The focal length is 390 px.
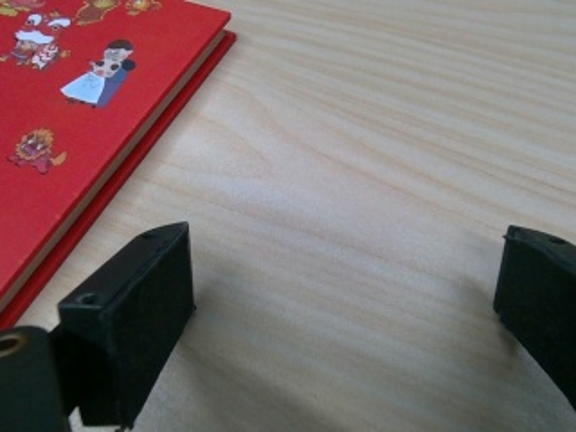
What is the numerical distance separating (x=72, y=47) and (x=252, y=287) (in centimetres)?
10.4

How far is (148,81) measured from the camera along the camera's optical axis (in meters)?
0.127

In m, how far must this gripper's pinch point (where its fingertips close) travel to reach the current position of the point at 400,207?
0.022

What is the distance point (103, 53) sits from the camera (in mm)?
134

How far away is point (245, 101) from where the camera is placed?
137 millimetres

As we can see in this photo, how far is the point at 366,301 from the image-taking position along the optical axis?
101 mm

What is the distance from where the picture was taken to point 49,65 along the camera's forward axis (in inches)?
5.17

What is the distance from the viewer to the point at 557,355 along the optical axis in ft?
0.229

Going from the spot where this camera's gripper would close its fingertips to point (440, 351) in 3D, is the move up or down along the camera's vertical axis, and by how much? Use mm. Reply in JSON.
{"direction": "down", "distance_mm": 25}

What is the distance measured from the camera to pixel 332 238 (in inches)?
4.33

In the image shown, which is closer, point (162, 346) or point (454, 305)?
point (162, 346)

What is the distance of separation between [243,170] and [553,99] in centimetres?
11.1

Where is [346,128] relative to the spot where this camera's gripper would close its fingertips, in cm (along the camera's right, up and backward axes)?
(0.6, 3.8, -1.8)

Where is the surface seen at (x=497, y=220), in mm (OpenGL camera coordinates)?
(61, -1, -111)

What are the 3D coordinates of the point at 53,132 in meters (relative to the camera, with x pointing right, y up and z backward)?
(-0.069, 0.025, -0.117)

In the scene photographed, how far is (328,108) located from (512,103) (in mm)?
65

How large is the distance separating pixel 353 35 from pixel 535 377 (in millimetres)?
131

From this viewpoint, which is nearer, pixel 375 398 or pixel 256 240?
pixel 375 398

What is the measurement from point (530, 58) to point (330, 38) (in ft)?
0.251

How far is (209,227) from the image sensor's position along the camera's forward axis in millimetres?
113

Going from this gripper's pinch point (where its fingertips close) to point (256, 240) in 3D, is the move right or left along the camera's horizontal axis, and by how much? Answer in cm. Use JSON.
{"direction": "left", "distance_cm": 2.3}

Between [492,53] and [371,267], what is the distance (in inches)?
4.07

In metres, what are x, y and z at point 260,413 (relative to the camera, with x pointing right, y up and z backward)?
(-0.006, -0.045, -0.089)

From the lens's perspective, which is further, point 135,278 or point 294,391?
point 294,391

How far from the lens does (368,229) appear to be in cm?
11.1

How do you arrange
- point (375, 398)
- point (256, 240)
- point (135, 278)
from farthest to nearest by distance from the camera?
point (256, 240), point (375, 398), point (135, 278)

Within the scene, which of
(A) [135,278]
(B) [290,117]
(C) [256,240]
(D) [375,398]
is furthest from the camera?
(B) [290,117]
